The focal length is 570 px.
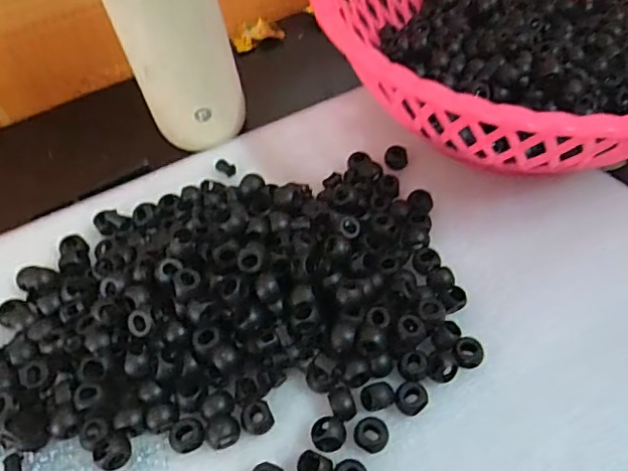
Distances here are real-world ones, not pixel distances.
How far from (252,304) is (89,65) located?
0.284 meters

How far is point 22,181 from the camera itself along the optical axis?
49.7 centimetres

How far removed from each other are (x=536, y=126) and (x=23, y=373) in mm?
307

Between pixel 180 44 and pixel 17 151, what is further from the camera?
pixel 17 151

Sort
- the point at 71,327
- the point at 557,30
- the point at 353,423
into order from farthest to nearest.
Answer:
1. the point at 557,30
2. the point at 71,327
3. the point at 353,423

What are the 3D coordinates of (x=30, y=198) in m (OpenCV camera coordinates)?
(-0.233, -0.031, 0.500)

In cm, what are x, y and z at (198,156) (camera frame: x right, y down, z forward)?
(-8.6, -6.0, 44.3)

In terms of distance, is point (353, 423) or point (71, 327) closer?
point (353, 423)

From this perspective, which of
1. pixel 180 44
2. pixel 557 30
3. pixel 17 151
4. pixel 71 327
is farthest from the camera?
pixel 17 151

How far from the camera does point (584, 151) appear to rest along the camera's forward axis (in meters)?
0.315

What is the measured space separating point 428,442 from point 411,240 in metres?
0.125

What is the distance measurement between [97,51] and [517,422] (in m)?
0.422

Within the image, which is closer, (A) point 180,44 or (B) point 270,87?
(A) point 180,44

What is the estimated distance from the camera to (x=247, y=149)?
444 mm

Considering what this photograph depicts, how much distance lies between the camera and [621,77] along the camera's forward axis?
1.261 feet

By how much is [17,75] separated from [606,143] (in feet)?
1.430

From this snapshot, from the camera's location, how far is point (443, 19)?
0.451 m

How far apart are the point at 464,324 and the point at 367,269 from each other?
68 mm

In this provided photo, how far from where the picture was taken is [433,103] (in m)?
0.315

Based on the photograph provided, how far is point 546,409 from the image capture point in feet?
0.989

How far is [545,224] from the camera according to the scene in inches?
14.63

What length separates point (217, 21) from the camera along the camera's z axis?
393mm

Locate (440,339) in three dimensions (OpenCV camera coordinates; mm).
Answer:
(72, 59, 317)
